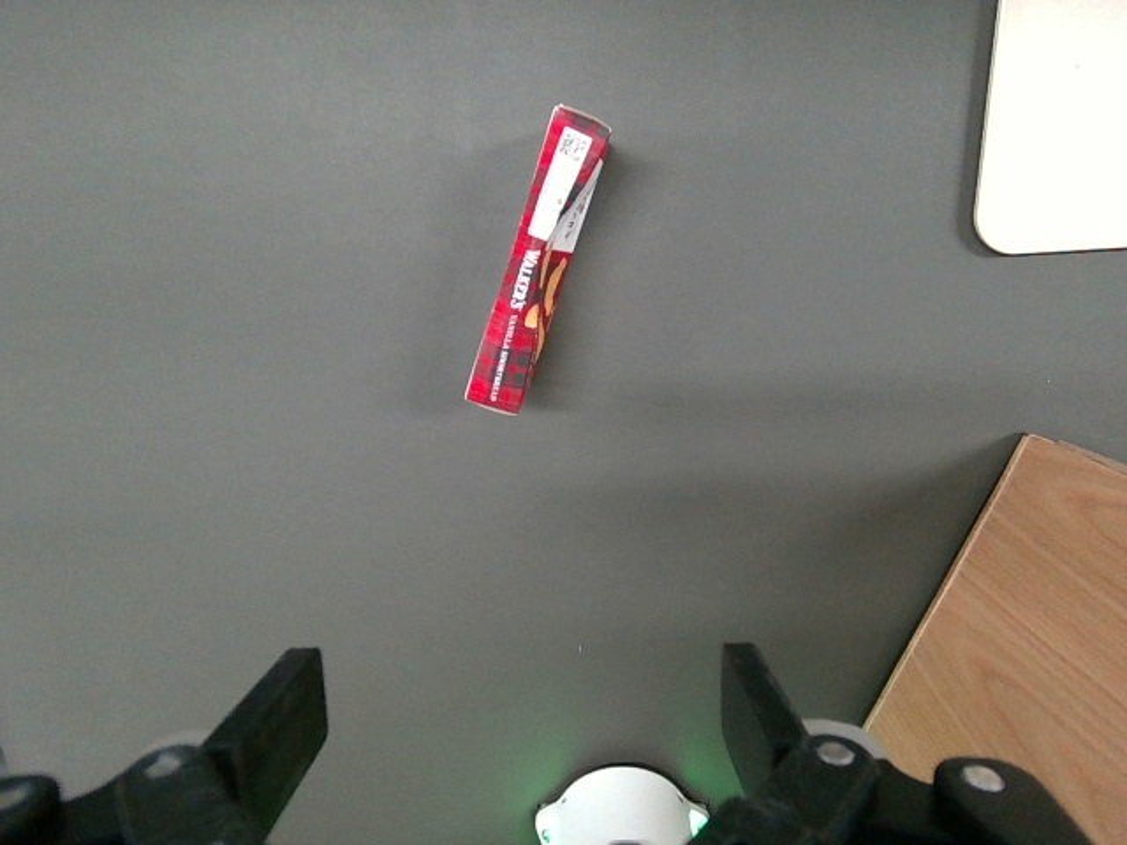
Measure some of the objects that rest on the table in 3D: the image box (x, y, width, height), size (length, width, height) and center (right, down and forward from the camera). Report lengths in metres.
red plaid box: [465, 106, 146, 308]; [0.218, 0.047, 0.101]; [-0.020, -0.117, 0.524] m

